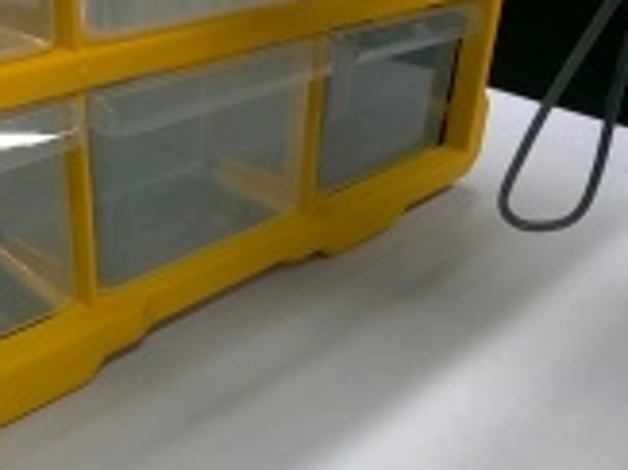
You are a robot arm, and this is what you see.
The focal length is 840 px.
Work out which of point (13, 333) and point (360, 298) is closer to the camera.
point (13, 333)
Quick one: depth of point (17, 391)? [millimetres]
273 mm
Estimate depth: point (306, 98). [millimetres]
357 mm
Point (495, 13) closer than point (433, 417)? (Y/N)
N
How far is point (583, 302) from where the picture was taken? [millimetres]
385 mm
